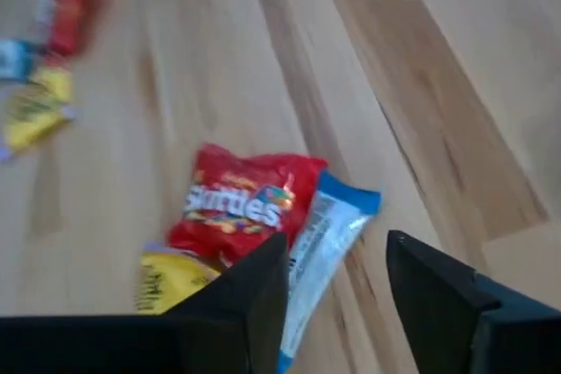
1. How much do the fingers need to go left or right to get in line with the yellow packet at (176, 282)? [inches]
2.9 in left
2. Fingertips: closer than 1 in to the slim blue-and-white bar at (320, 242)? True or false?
false
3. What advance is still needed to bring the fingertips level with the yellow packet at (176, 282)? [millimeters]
35 mm
